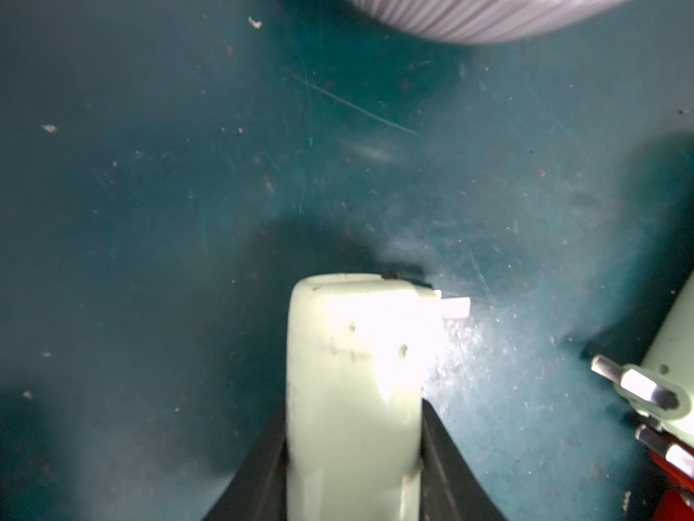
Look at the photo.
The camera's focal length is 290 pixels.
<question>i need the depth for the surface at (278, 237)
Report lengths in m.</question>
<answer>0.092 metres</answer>
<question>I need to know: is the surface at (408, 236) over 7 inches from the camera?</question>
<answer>no</answer>
